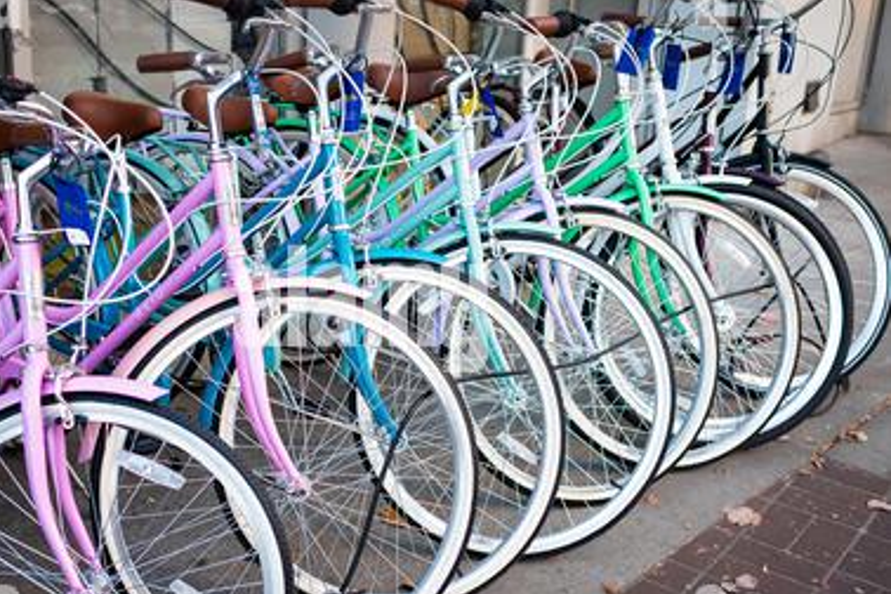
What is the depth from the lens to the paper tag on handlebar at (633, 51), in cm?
359.4
